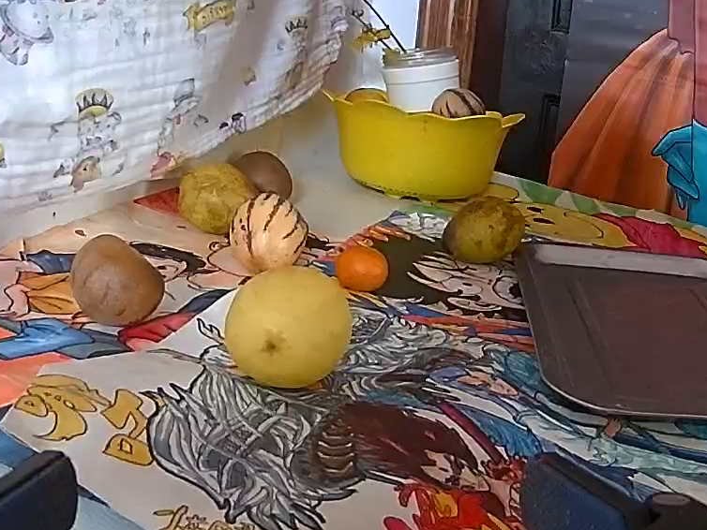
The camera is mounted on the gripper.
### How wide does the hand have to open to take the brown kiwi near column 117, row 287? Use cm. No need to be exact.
5 centimeters.

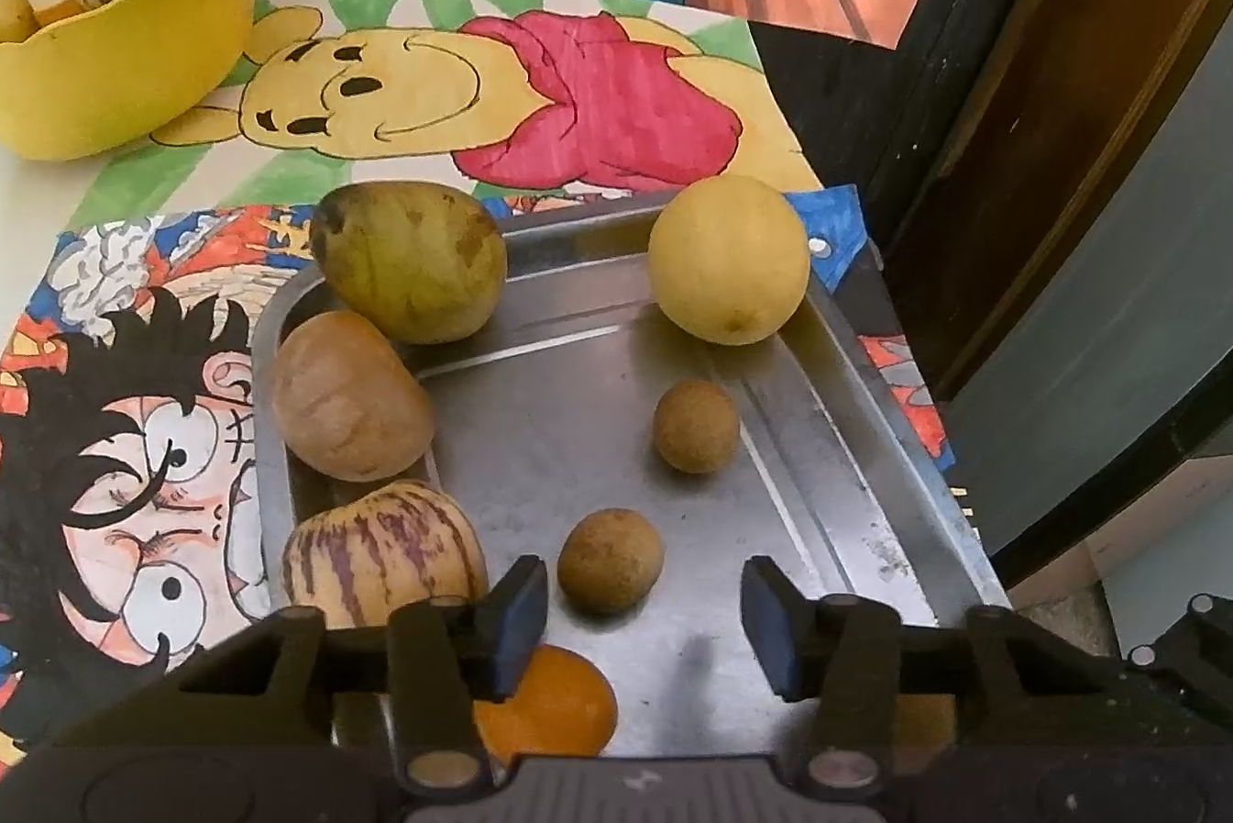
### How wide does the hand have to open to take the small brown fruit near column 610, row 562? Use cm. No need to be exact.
3 centimeters.

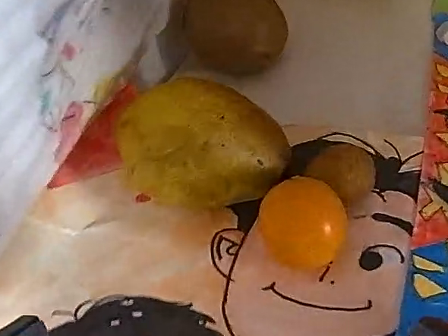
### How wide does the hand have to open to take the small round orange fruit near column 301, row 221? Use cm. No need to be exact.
3 centimeters.

